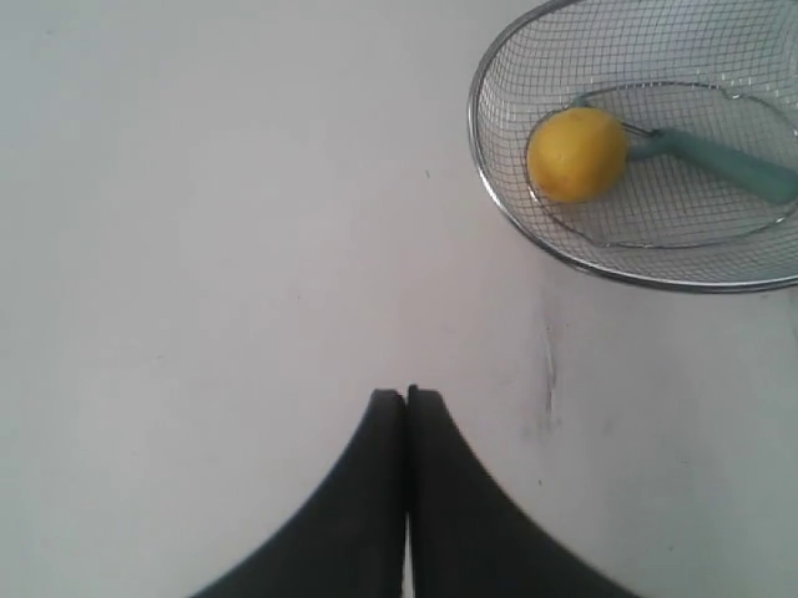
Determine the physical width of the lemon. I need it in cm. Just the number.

5.7

